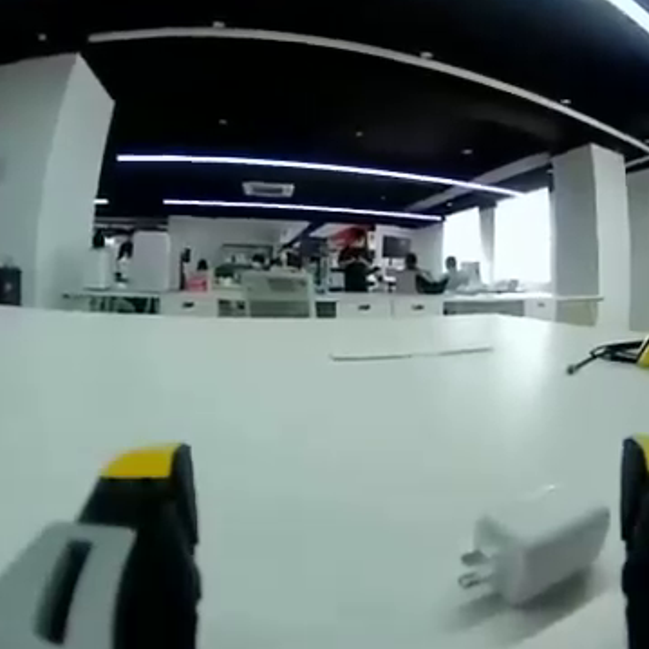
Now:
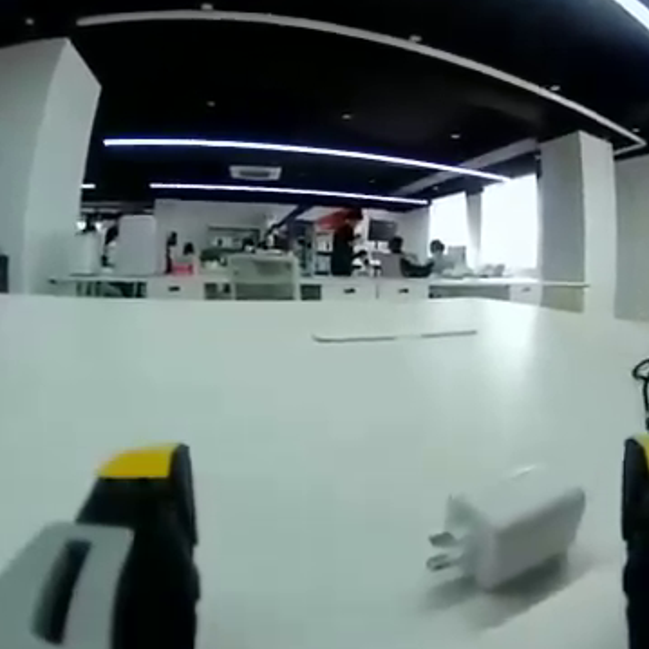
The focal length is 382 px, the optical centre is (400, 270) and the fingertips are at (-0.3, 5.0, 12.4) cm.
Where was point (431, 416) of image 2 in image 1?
[450, 435]
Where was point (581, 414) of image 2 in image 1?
[599, 431]
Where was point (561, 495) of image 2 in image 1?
[586, 514]
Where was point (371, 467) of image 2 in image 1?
[392, 486]
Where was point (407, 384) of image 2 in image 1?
[426, 402]
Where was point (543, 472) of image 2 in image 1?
[566, 491]
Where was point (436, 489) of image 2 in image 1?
[459, 507]
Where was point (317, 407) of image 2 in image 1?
[335, 426]
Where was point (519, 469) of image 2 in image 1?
[543, 487]
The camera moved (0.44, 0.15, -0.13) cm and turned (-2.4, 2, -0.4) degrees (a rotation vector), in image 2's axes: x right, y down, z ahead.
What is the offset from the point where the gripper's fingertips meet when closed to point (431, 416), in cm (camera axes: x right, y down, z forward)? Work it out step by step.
Same point in image 1: (450, 435)
Lens distortion: small
Corrected for the turn = (450, 435) rotated by (2.4, -2, 0.4) degrees = (435, 416)
Parallax in x = 435 - 431 = 4 px, too small to triangulate
Estimated depth: about 29.4 cm
Right of the camera: about 2.5 cm
Down from the camera: about 11.9 cm
Offset = (right, down, depth) - fingertips = (2.5, 11.9, 29.4) - (-0.3, 5.0, 12.4) = (2.8, 6.9, 17.0) cm
Between the fingers? no
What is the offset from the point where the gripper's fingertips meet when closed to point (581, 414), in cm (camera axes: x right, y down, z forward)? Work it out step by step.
Same point in image 1: (599, 431)
Lens distortion: too large to triangulate
Estimated depth: about 27.8 cm
Right of the camera: about 15.1 cm
Down from the camera: about 12.1 cm
Offset = (right, down, depth) - fingertips = (15.1, 12.1, 27.8) - (-0.3, 5.0, 12.4) = (15.4, 7.1, 15.4) cm
Between the fingers? no
